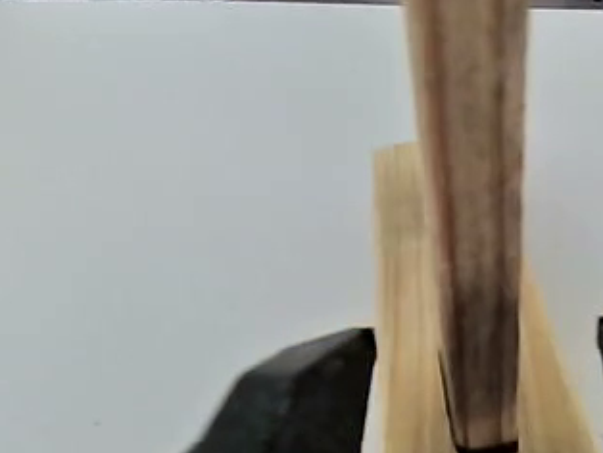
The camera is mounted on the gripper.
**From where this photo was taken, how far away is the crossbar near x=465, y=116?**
roughly 6.5 cm

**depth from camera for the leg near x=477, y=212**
roughly 7.2 cm

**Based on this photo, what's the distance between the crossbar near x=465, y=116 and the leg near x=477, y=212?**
roughly 1.3 cm

